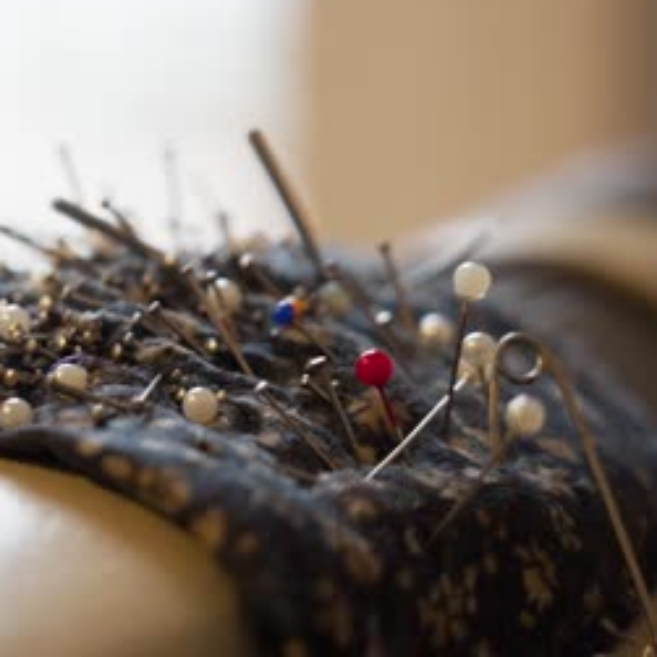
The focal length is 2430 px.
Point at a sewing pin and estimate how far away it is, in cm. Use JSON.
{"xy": [467, 297], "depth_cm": 28.8}
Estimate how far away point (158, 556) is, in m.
0.248
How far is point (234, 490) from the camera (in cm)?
24.7
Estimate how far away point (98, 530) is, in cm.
25.1
